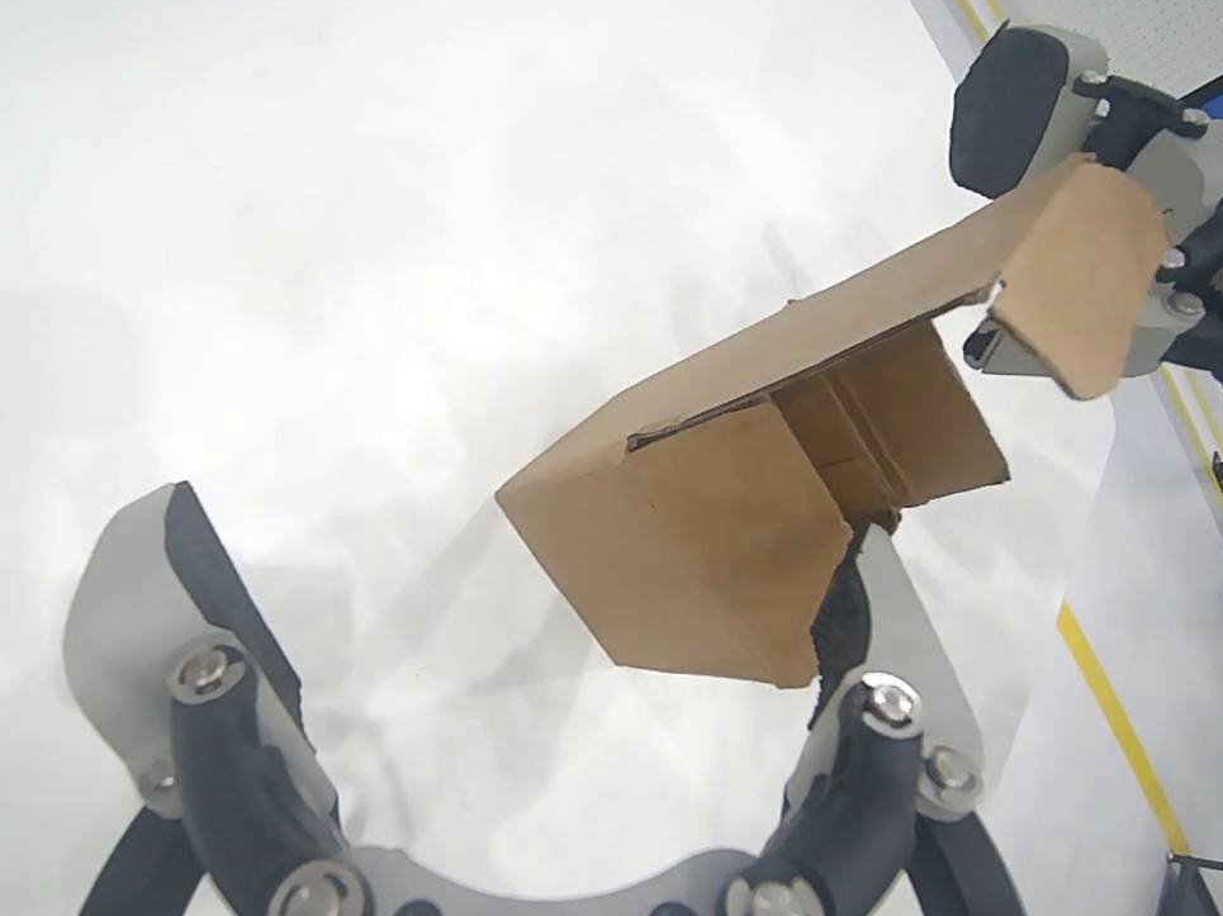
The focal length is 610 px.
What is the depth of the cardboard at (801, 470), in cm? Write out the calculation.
Physical size ≈ 17.9 cm
Edges: (590, 629), (1155, 206)
Size in the image = √((1155 - 590)² + (629 - 206)²) = 706 px
Depth = focal length · physical size / size in the image = 610 · 17.9 / 706 = 15.5 cm
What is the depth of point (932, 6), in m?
2.01
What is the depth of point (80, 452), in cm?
15.4
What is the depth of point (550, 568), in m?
0.21
